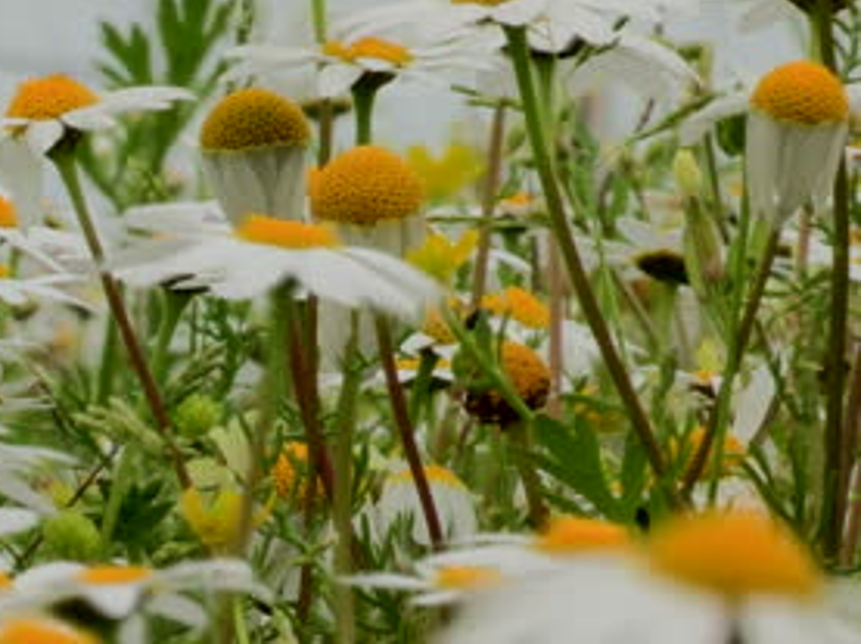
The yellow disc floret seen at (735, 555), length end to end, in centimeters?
1.4
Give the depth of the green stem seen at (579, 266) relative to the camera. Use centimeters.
43.1
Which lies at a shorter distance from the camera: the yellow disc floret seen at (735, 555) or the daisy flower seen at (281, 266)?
yellow disc floret
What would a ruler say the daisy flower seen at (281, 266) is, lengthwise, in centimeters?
3.2
